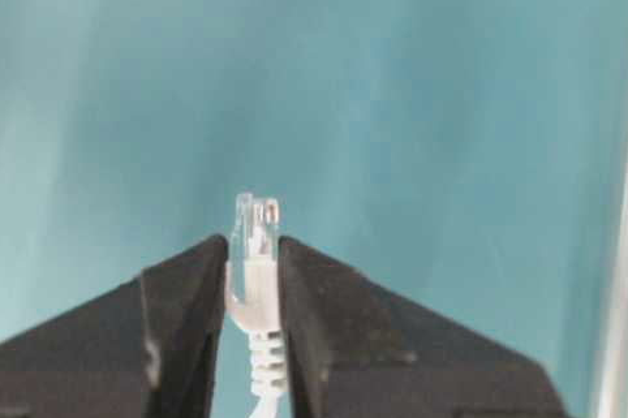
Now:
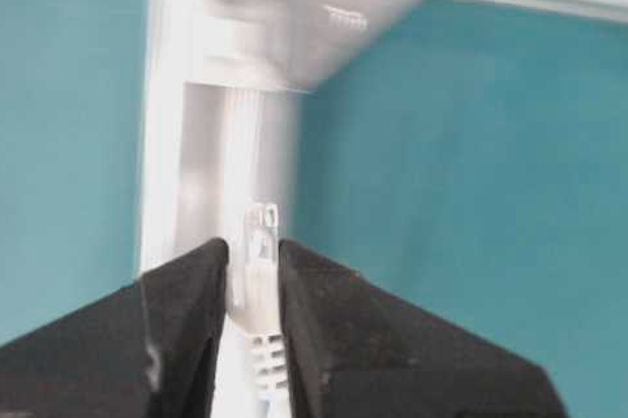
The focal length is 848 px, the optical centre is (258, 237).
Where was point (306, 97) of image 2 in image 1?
out of view
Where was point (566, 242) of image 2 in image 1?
out of view
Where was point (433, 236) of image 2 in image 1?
out of view
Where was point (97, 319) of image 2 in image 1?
on the gripper
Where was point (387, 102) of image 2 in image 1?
out of view
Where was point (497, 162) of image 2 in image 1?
out of view
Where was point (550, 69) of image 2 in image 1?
out of view
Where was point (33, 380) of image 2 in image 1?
on the gripper
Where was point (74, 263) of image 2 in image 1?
out of view
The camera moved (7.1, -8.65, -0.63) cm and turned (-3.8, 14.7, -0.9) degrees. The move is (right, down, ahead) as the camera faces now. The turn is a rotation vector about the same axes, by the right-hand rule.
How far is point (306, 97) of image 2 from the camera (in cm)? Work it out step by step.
In image 1: out of view, so can't triangulate
Depth ≈ 22.6 cm
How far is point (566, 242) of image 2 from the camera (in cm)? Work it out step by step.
In image 1: out of view, so can't triangulate
Depth ≈ 25.0 cm
